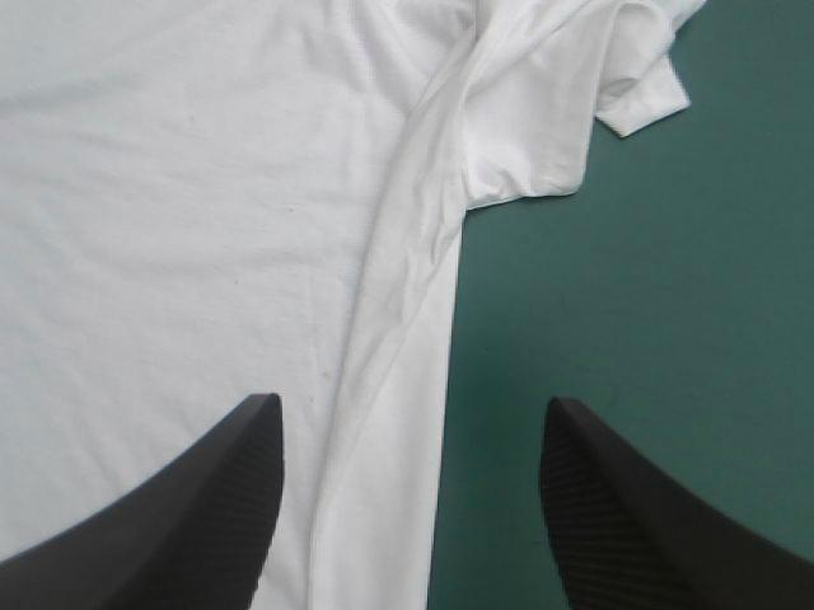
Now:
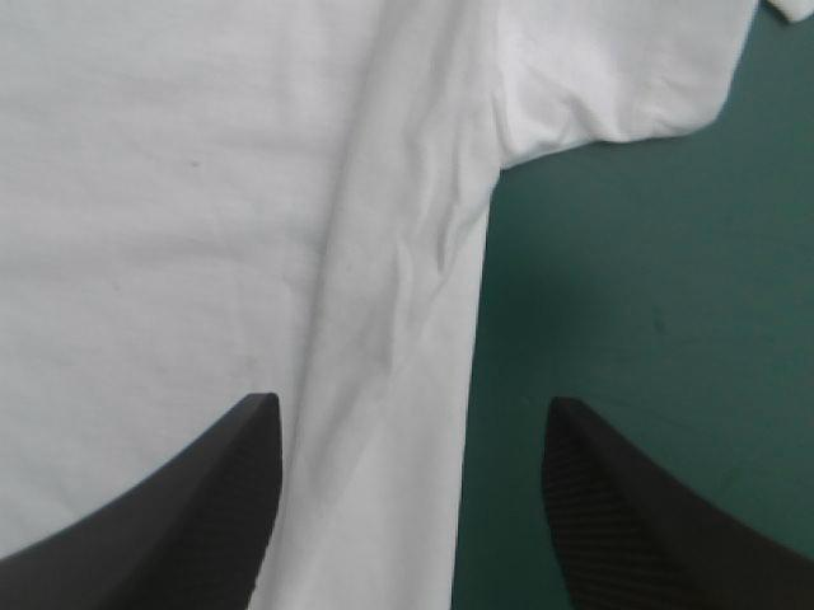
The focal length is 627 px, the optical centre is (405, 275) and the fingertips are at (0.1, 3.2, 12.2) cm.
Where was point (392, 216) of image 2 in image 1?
[405, 233]
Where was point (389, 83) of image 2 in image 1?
[405, 162]
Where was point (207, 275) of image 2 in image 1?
[293, 274]
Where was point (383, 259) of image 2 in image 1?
[399, 259]
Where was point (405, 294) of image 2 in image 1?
[412, 278]
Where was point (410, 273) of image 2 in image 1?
[415, 266]
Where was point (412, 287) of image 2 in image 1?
[416, 274]
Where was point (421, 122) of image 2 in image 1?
[422, 180]
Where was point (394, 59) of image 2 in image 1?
[408, 150]
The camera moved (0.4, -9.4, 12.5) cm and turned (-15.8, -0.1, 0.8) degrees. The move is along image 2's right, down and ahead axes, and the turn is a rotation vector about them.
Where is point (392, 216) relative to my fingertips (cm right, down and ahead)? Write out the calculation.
In image 1: (405, 233)
Lens distortion: small
With the camera's turn undone = (405, 233) rotated by (15.8, 0.1, -0.8) degrees = (404, 51)
Parallax in y = 51 - 216 = -165 px
Pixels from centre = 51 - 275 = -224 px
Depth = (focal length * move down - pixels from centre * move ahead) / parallax = (627 * (-9.4) - (-224) * 12.5) / (-165) = (-5893.8 - (-2800)) / (-165) = -3093.8 / (-165) = 18.8 cm
Right of the camera = (x - centre x) * depth / focal length = (392 - 405) * 18.8 / 627 = -0.4 cm
Down from the camera = (y - centre y) * depth / focal length = (216 - 275) * 18.8 / 627 = -1.8 cm
From the fingertips = (right, down, depth) - fingertips = (-0.4, -1.8, 18.8) - (0.1, 3.2, 12.2) = (-0.5, -5.0, 6.6) cm
Is that point where the fingertips would close? no
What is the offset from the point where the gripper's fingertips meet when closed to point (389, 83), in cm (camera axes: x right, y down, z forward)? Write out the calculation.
In image 1: (405, 162)
Lens distortion: small
With the camera's turn undone = (405, 162) rotated by (15.8, 0.1, -0.8) degrees = (403, -31)
Parallax in y = -31 - 83 = -114 px
Pixels from centre = -31 - 275 = -306 px
Depth = (focal length * move down - pixels from centre * move ahead) / parallax = (627 * (-9.4) - (-306) * 12.5) / (-114) = (-5893.8 - (-3825)) / (-114) = -2068.8 / (-114) = 18.1 cm
Right of the camera = (x - centre x) * depth / focal length = (389 - 405) * 18.1 / 627 = -0.5 cm
Down from the camera = (y - centre y) * depth / focal length = (83 - 275) * 18.1 / 627 = -5.5 cm
From the fingertips = (right, down, depth) - fingertips = (-0.5, -5.5, 18.1) - (0.1, 3.2, 12.2) = (-0.6, -8.7, 5.9) cm
Is that point where the fingertips would close? no
